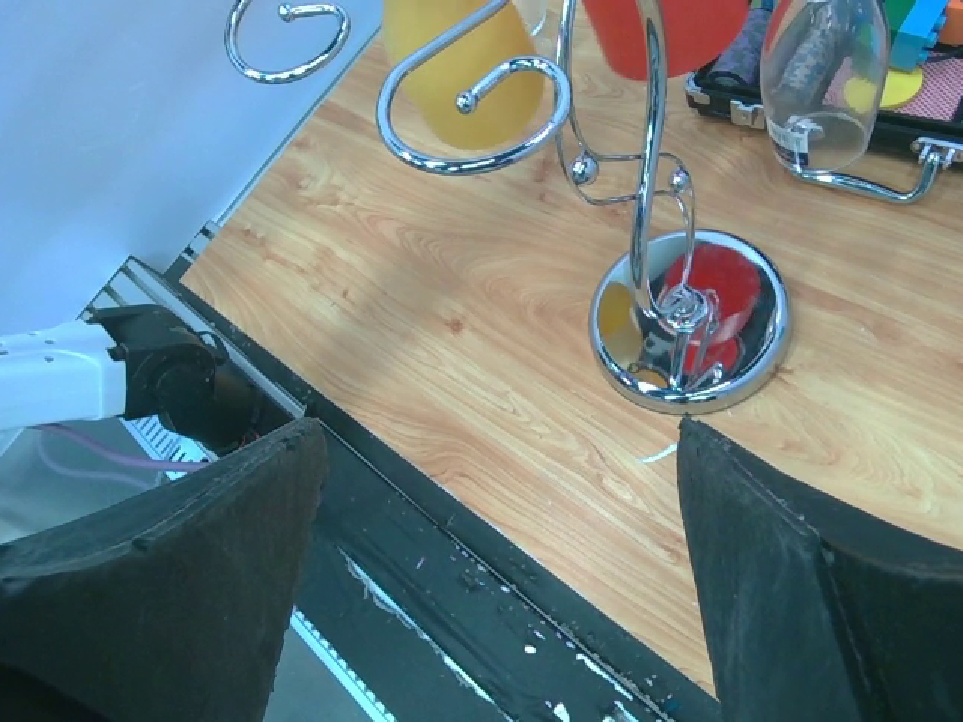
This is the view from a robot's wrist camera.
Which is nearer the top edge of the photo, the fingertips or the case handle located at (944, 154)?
The case handle located at (944, 154)

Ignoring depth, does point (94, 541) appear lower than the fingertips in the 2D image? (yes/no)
Yes

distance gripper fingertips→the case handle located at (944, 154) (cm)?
43.9

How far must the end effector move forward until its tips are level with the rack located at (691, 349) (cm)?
21.6

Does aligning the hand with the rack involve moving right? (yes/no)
Yes

